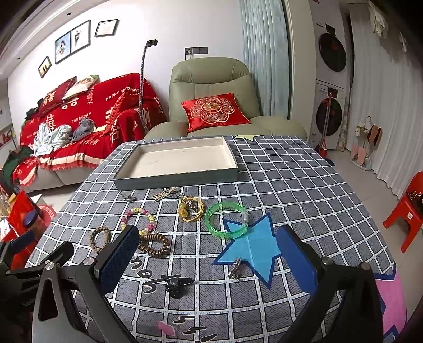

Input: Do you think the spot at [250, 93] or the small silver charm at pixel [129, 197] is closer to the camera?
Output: the small silver charm at pixel [129, 197]
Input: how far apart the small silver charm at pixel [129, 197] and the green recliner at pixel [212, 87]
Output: about 125.0 centimetres
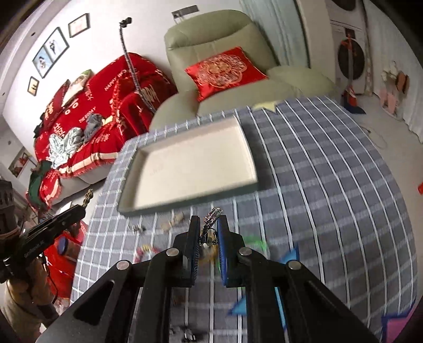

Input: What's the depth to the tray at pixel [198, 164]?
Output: about 35.5 centimetres
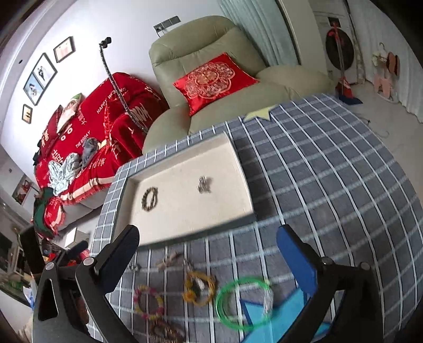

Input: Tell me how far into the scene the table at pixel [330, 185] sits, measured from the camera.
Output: about 20.2 centimetres
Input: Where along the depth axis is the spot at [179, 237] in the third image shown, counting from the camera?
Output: about 23.2 centimetres
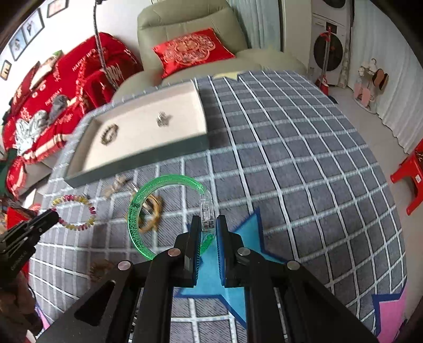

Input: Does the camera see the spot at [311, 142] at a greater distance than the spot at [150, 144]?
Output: no
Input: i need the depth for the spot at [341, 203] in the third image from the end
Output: about 19.7 centimetres
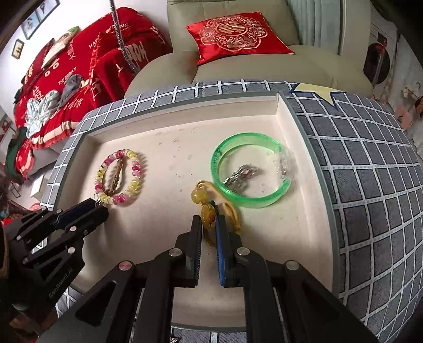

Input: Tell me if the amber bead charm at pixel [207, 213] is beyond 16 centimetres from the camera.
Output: no
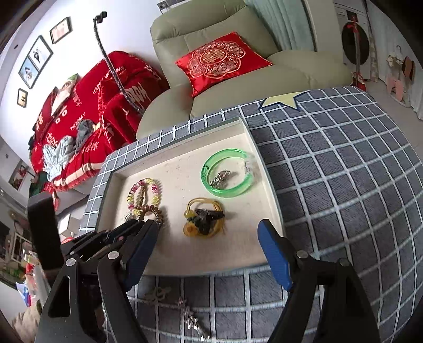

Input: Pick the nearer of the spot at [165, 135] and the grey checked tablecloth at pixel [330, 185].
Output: the grey checked tablecloth at pixel [330, 185]
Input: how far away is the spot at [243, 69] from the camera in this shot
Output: about 60.2 centimetres
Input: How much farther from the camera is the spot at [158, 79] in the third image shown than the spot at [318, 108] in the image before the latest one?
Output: 87.0 centimetres
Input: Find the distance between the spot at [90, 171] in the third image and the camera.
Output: about 105.9 centimetres
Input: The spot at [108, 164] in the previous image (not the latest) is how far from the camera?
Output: about 17.7 centimetres
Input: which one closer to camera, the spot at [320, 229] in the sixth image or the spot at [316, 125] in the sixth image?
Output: the spot at [320, 229] in the sixth image
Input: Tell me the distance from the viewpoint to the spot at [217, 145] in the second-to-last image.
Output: about 17.1 centimetres
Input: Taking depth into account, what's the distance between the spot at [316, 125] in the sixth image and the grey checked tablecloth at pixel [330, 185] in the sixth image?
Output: about 11.5 centimetres
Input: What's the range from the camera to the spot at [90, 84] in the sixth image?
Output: about 102.5 centimetres
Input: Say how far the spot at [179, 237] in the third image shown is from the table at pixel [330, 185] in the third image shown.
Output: about 25.1 centimetres
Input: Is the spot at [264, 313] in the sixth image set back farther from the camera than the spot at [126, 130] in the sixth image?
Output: no
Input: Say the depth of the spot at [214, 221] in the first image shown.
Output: about 27.5 centimetres
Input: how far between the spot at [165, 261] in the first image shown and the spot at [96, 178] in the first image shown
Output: about 36.0 centimetres
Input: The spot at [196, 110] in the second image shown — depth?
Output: about 74.8 centimetres
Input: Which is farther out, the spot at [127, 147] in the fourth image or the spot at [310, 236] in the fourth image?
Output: the spot at [127, 147] in the fourth image
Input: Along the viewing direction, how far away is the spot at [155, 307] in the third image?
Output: about 19.6 centimetres
